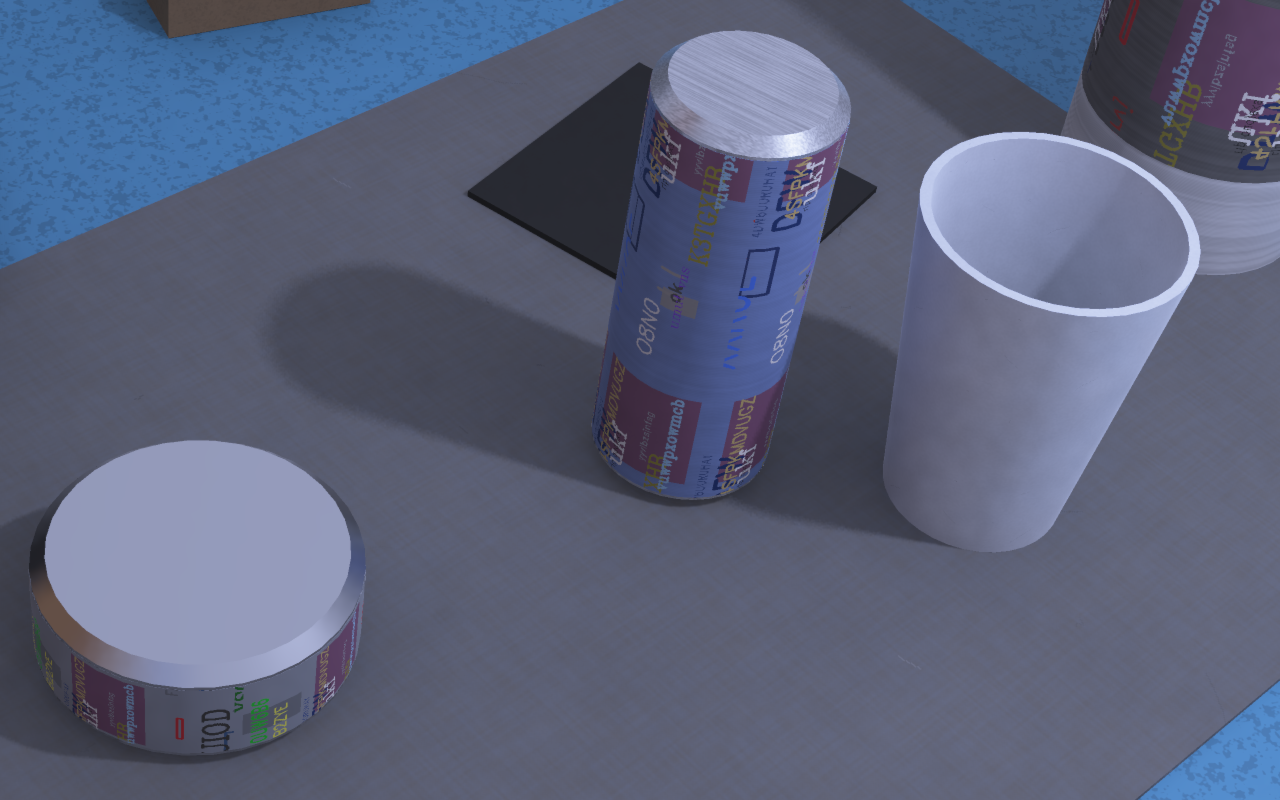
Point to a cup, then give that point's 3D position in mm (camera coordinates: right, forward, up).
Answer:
(1011, 357), at (98, 625, 11)

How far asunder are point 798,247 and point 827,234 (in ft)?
0.524

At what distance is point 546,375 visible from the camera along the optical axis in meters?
0.717

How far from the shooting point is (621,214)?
77.3cm

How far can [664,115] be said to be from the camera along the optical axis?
602 mm

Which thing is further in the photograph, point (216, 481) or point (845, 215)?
point (845, 215)

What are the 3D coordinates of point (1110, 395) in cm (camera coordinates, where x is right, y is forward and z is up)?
(12.8, 64.3, 0.1)

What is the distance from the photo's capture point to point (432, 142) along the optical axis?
79.1cm

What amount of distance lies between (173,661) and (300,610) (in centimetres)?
3.5

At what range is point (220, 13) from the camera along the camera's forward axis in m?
0.817

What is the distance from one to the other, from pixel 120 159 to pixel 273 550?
8.34 inches

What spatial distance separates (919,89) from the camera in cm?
85.1

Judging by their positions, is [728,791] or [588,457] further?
[588,457]

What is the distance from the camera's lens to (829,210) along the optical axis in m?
0.790

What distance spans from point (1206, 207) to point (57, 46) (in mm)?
390

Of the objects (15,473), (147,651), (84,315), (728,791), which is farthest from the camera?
(84,315)

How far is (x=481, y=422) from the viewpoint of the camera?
69.9 centimetres

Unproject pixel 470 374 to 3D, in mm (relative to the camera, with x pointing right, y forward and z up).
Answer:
(-51, 713, 8)
